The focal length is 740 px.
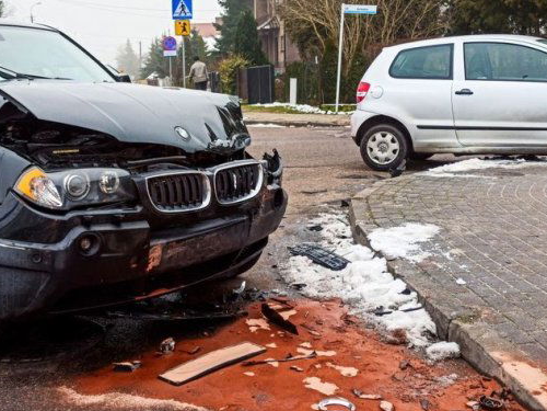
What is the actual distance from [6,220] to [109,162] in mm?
574

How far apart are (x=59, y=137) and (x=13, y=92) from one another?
1.31ft

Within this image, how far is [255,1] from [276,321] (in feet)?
210

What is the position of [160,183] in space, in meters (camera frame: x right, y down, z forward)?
(-0.55, -0.11, 3.57)

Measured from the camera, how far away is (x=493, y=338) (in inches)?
148

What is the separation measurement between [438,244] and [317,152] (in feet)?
24.4

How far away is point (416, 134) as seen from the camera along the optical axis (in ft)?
33.6

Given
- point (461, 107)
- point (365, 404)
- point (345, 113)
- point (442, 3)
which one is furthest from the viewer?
point (442, 3)

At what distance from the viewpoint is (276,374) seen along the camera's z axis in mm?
3531

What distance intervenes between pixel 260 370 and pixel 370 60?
2253cm

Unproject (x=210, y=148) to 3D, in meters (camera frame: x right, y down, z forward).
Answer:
(-0.34, -0.31, 3.98)

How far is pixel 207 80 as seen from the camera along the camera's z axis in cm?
2268

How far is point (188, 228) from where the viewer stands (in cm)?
369

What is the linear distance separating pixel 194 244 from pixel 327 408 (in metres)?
1.03

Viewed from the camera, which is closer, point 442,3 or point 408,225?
point 408,225

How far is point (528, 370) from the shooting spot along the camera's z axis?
3.40 meters

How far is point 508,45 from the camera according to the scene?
10055 millimetres

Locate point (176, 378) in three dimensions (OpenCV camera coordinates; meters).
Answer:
(-0.45, 0.80, 3.42)

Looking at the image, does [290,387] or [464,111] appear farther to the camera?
[464,111]

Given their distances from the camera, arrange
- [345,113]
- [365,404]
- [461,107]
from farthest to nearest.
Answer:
[345,113], [461,107], [365,404]

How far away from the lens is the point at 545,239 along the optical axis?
18.8 ft

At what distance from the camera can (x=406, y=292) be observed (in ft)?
15.4

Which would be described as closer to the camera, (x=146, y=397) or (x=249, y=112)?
(x=146, y=397)
